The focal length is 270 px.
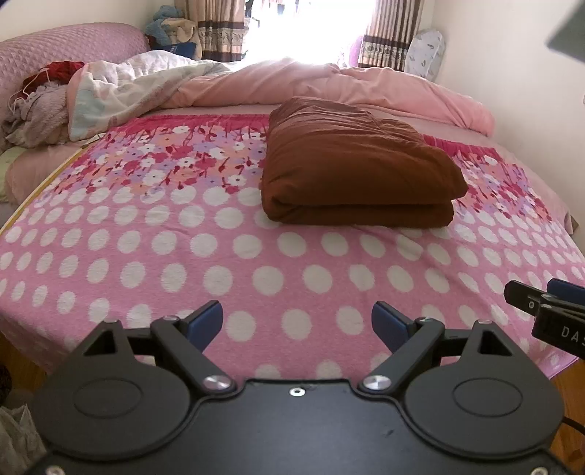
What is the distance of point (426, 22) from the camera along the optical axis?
1878 millimetres

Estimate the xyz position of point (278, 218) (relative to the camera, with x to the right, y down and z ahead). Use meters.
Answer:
(-0.027, -0.026, 0.349)

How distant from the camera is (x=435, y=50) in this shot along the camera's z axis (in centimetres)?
186.8

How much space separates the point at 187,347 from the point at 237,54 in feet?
9.220

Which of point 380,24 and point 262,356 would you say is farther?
point 380,24

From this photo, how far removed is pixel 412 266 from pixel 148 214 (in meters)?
0.366

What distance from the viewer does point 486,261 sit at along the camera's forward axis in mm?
336

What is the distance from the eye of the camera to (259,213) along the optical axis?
0.375m

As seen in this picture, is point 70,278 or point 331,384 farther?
point 70,278

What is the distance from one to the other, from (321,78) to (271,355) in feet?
3.045

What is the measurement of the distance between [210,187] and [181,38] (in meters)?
2.369

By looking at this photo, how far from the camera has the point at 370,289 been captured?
28.1 cm

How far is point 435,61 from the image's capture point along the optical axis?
6.376 ft

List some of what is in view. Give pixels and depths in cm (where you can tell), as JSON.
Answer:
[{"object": "rumpled pink duvet", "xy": [329, 87], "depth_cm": 86.1}, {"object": "pink polka-dot bedspread", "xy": [182, 255], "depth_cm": 29.8}, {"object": "brown garment", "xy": [358, 168], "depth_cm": 32.7}, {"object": "pink headboard", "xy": [65, 48]}, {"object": "white floral quilt", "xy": [128, 87], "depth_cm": 65.4}]

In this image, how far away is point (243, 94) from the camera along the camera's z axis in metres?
0.802

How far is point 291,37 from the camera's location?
2.341 meters

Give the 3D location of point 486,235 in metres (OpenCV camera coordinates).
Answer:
(0.323, -0.004, 0.390)

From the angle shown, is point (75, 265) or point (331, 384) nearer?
point (331, 384)
